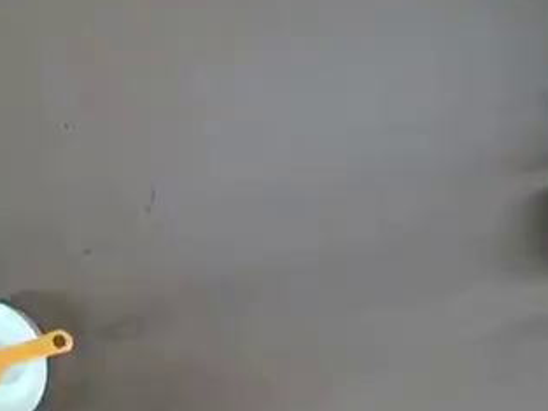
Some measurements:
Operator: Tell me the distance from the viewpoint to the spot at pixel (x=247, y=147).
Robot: Estimated at 601 millimeters.
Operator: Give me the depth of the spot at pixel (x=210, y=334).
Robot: About 604 millimeters from the camera.
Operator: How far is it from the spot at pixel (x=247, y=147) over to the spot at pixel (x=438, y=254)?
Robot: Estimated: 195 millimeters.
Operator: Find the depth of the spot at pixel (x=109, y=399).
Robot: 599 millimeters from the camera.
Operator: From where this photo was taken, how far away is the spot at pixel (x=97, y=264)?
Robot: Looks like 597 millimeters.
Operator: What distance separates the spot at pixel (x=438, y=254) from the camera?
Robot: Maybe 613 millimeters.
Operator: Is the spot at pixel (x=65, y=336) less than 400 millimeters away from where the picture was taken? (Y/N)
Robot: N.
